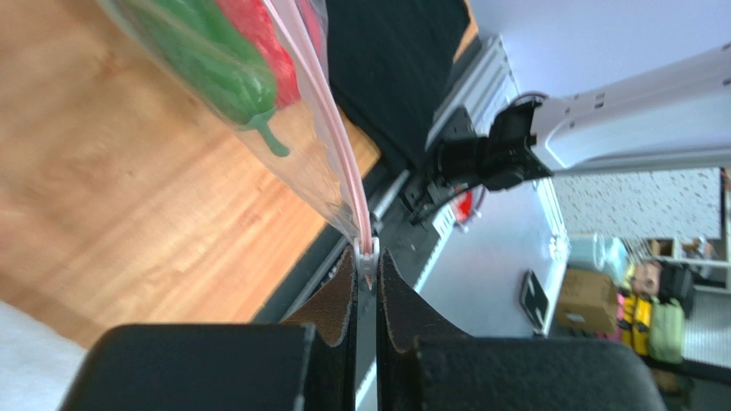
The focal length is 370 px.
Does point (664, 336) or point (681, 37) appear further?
point (664, 336)

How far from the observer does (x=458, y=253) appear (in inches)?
21.63

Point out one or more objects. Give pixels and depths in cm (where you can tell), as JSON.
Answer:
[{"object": "pink zip strip", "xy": [342, 158]}, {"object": "slider", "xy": [367, 251], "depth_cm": 13.3}]

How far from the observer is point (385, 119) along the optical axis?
1.322 feet

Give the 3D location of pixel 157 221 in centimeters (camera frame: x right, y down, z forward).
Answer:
(-14.9, 0.8, 25.8)

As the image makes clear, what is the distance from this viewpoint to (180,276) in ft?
0.882

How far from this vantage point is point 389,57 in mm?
414

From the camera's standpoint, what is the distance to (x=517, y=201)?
2.319 feet

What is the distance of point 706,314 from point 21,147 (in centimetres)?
457.5

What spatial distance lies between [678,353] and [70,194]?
4238 mm

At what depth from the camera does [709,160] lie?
0.584 m

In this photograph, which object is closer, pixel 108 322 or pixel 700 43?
pixel 108 322

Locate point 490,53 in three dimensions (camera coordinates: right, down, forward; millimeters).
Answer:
(206, -268, 635)

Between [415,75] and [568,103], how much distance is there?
17.3cm

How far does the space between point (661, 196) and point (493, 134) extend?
7.256 feet

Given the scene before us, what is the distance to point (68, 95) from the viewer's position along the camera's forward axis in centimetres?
22.2

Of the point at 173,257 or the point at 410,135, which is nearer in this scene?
the point at 173,257

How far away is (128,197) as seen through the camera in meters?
0.245
